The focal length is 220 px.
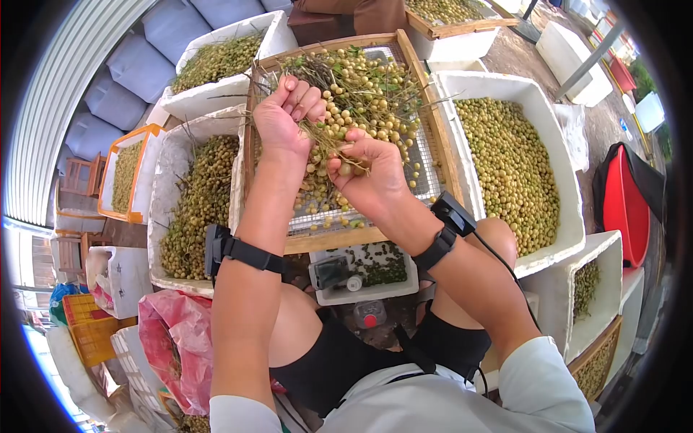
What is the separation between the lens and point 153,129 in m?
0.609

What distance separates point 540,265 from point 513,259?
248 millimetres

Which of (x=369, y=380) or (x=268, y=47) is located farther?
(x=268, y=47)

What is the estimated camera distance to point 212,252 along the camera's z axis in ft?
0.794

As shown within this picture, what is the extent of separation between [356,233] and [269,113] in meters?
0.274

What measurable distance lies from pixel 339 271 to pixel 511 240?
1.847ft

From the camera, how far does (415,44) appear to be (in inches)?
24.31

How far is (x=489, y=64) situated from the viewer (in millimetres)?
760

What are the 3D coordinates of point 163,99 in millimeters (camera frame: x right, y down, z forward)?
(-787, -504, 639)

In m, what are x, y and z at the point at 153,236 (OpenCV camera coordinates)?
(-0.646, 0.077, 0.551)

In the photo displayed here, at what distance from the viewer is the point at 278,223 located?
25.4cm

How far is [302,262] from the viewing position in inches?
29.30

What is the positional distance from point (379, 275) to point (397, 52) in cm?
69.5

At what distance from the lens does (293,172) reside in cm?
27.0

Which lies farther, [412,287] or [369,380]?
[412,287]

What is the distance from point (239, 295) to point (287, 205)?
4.72 inches

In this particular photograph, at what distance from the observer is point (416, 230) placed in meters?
0.259

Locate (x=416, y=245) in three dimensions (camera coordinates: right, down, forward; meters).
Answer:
(0.092, 0.039, 0.262)

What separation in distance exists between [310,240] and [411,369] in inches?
12.91

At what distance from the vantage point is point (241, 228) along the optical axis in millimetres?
238
